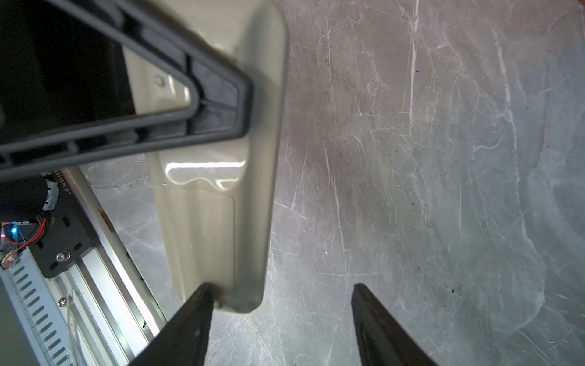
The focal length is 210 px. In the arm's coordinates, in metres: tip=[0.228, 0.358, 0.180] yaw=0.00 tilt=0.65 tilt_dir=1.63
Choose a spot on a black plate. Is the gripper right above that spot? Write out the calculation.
Black plate: at (63, 241)
Going straight down, the gripper lands at: (289, 245)
Error right in the picture: about -0.287 m
Error up in the picture: about 0.006 m
Picture right, in the arm's axes = (cos(yaw), sin(yaw)) = (cos(0.00), sin(0.00)) = (1.000, 0.000)
Picture up, in the arm's axes = (-sin(yaw), cos(yaw)) = (0.000, 1.000)
Move = error right * picture right + error up * picture up = -0.287 * (1.000, 0.000) + 0.006 * (0.000, 1.000) = (-0.287, 0.006) m
New position = tip + move = (0.228, 0.358) + (-0.287, 0.006) = (-0.059, 0.364) m
Distance to move = sqrt((-0.287)^2 + 0.006^2) = 0.287 m
Lined up (within 0.02 m)? 0.287 >= 0.02, so no
